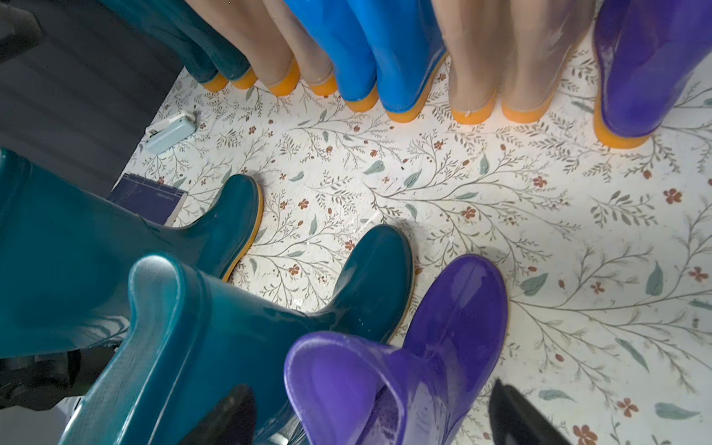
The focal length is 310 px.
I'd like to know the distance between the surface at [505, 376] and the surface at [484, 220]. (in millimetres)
I get 164 millimetres.
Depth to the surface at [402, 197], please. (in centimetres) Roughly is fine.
The surface at [402, 197] sits about 43 centimetres away.
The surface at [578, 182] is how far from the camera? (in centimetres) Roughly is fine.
The camera is 35 centimetres from the surface at [578, 182].
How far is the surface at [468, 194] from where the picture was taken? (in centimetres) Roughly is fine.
That's 39 centimetres.
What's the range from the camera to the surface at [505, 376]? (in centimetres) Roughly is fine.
The depth is 31 centimetres.
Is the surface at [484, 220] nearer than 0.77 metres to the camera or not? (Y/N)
Y
